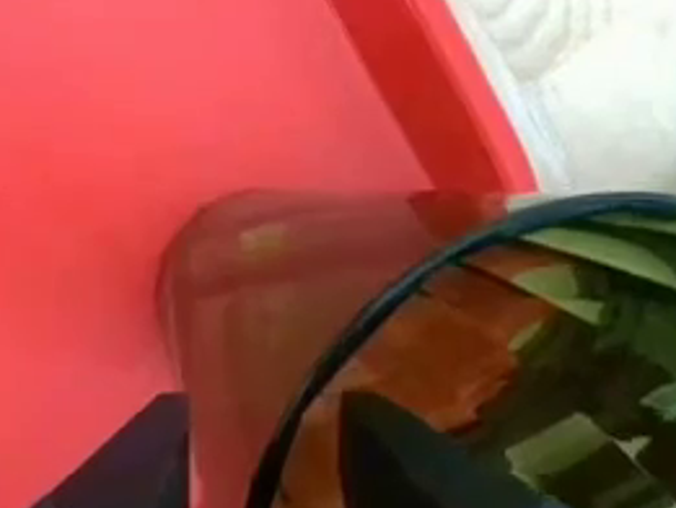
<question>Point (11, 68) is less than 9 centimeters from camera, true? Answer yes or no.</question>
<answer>no</answer>
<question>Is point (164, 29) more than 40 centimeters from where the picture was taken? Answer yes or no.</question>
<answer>no</answer>
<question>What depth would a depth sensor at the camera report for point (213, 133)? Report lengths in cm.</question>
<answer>24.1 centimeters</answer>
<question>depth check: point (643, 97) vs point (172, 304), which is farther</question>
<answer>point (643, 97)</answer>
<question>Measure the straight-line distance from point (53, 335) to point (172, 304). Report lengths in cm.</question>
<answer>3.7 centimeters</answer>
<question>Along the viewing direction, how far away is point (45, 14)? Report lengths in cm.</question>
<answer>22.0 centimeters</answer>
